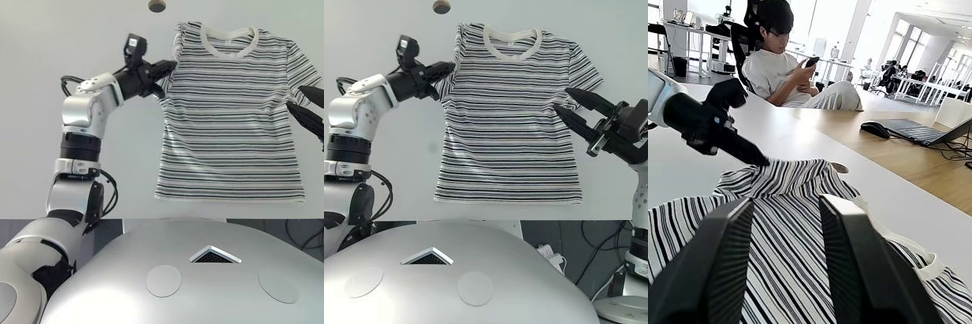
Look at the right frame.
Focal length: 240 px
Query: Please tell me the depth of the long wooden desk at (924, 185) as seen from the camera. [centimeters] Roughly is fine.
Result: approximately 52 cm
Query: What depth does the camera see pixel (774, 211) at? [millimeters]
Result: approximately 306 mm
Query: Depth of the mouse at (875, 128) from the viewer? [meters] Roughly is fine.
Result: approximately 0.78 m
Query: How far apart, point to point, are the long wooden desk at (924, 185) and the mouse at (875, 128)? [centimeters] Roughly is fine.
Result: approximately 30 cm
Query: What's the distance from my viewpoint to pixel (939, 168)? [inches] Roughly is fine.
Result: approximately 25 in
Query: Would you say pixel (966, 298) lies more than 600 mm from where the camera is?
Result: no
